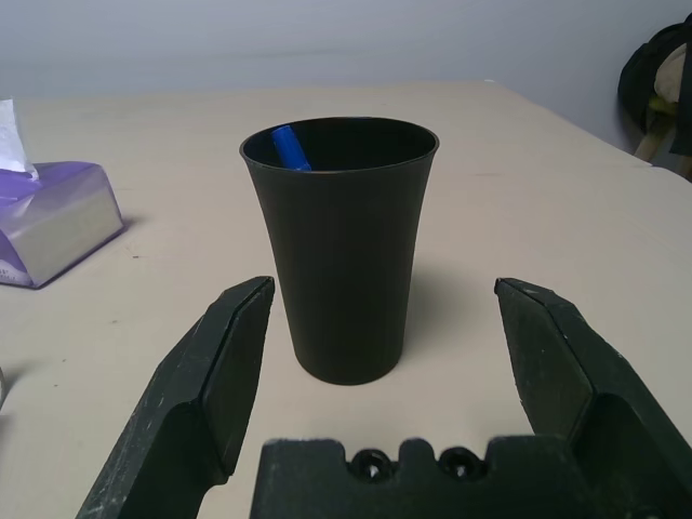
Q: I'm trying to figure out if pixel x=431, y=68 or the blue pen located at x=290, y=148 is closer to the camera. Which? Return JSON.
A: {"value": "blue pen located at x=290, y=148"}
Q: Can you see whether pixel x=594, y=154 or the black cup located at x=343, y=242 is farther from the camera? Return JSON.
A: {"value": "pixel x=594, y=154"}
Q: Less than 40 mm between the lens and pixel x=175, y=479? Return JSON.
A: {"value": false}
Q: So is pixel x=614, y=476 further from the camera than 200 mm, would you say? Return JSON.
A: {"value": false}
Q: How far is pixel x=444, y=331 from where the picture was taken in millimeters? Return JSON.
A: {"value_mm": 247}
